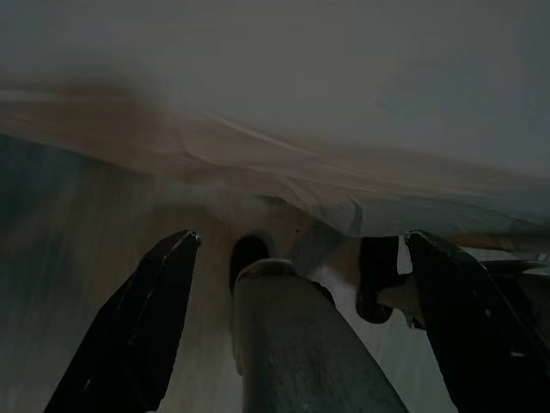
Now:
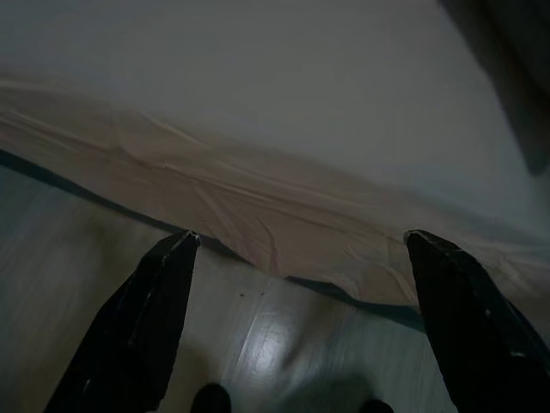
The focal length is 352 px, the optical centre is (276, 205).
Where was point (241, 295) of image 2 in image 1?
[296, 226]
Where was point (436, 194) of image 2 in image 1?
out of view
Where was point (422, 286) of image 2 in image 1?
on the gripper
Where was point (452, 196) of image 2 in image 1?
out of view
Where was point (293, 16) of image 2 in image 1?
out of view
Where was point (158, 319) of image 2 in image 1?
on the gripper
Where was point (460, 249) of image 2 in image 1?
on the gripper
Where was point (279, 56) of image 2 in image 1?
out of view
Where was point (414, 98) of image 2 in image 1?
out of view
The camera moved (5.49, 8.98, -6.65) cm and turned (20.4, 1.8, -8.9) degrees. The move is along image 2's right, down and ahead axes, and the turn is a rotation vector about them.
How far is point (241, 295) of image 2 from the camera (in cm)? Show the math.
In image 1: (296, 226)
Lens distortion: small
With the camera's turn undone = (296, 226) rotated by (-20.4, -1.8, 8.9) degrees = (272, 362)
Shift in y = 362 − 295 = 67 px
Pixels from centre = 362 − 205 = 157 px
Depth = (focal length × move down − pixels from centre × move ahead) ÷ shift = (352 × 8.98 − 157 × (-6.65)) ÷ 67 = (3160.96 − (-1044.05)) ÷ 67 = 4205.01 ÷ 67 = 62.8 cm
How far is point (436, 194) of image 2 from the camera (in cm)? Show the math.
In image 1: out of view, so can't triangulate
Depth by eye ≈ 27.1 cm
